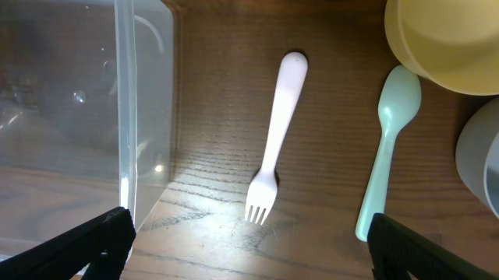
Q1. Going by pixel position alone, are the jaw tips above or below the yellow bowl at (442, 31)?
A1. The jaw tips appear below the yellow bowl at (442, 31) in the photo.

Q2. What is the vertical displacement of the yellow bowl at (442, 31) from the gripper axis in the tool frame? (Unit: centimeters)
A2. Offset is 6.6 centimeters up.

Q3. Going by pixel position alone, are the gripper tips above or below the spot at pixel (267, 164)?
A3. The gripper tips appear below the spot at pixel (267, 164) in the picture.

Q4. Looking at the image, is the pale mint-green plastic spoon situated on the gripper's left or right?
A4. From what I can see, right.

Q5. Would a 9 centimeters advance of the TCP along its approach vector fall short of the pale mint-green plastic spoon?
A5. yes

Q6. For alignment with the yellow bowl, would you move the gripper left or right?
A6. The answer is right.

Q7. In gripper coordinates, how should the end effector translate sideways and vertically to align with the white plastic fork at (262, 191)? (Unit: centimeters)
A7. It's 1.3 centimeters to the right and 6.6 centimeters down in the gripper's frame.

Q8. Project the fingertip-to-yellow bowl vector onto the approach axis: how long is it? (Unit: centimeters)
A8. The yellow bowl: 14.3 centimeters.

